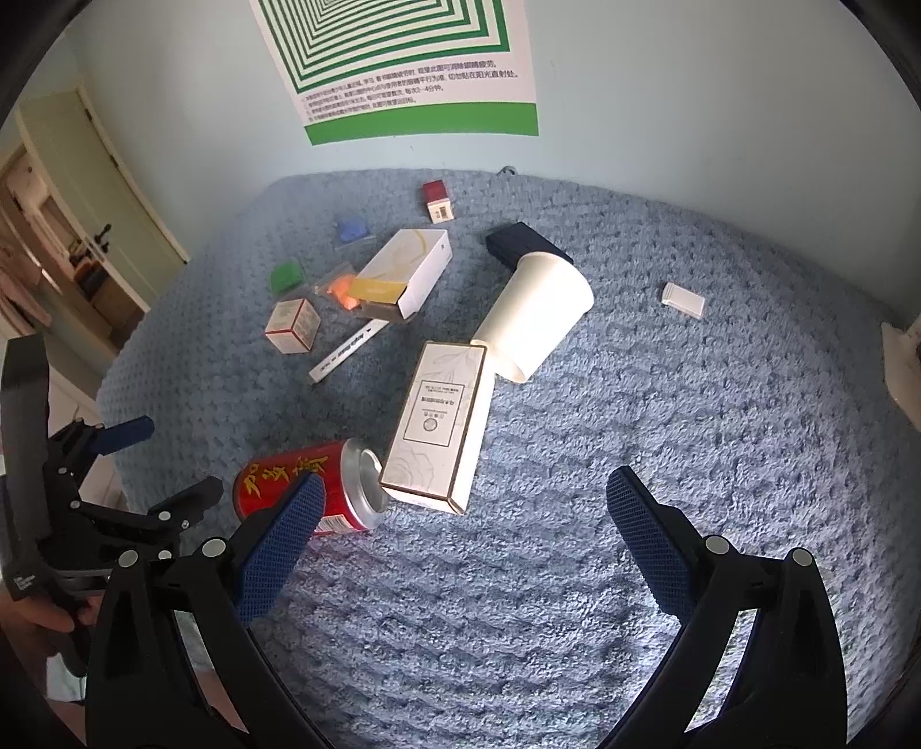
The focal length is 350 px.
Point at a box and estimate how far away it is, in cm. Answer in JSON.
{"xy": [433, 456], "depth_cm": 21.2}
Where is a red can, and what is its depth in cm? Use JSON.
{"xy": [346, 466], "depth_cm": 20.5}
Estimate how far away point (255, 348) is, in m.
0.373
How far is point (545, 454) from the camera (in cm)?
24.9
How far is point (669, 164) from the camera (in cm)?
33.4
